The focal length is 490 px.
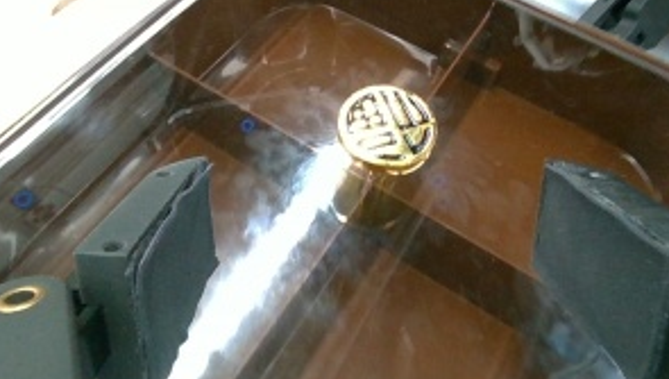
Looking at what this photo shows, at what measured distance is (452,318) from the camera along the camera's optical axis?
227 millimetres

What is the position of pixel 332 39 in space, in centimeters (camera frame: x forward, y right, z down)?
(30.4, -0.1, -9.4)

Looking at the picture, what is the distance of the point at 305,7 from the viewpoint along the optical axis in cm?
31.6

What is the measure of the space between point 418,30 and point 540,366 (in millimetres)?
193

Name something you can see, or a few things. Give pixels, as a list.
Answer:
- clear glass lid (531, 139)
- gold knob (388, 128)

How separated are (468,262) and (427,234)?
2.0cm

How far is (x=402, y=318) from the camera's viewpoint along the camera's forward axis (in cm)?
22.6

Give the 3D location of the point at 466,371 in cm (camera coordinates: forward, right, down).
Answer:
(21.7, 5.7, 7.8)

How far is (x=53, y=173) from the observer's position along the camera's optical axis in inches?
8.63

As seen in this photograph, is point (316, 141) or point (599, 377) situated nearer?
point (599, 377)

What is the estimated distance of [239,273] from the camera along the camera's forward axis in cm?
23.1

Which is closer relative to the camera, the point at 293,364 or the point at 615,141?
the point at 293,364

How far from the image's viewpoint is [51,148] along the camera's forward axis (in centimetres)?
21.1

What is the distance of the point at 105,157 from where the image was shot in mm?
244

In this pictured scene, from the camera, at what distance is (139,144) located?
25.8cm

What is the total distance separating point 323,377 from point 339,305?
32 mm

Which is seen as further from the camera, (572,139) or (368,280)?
(572,139)
